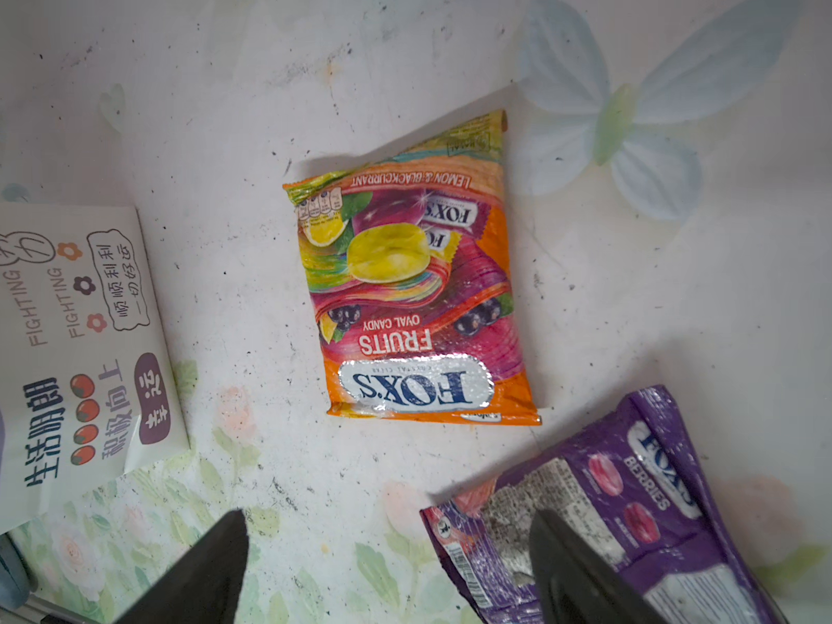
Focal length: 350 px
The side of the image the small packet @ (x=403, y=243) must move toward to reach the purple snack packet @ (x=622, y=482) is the right.
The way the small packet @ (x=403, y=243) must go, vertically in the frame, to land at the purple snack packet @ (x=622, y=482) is down.
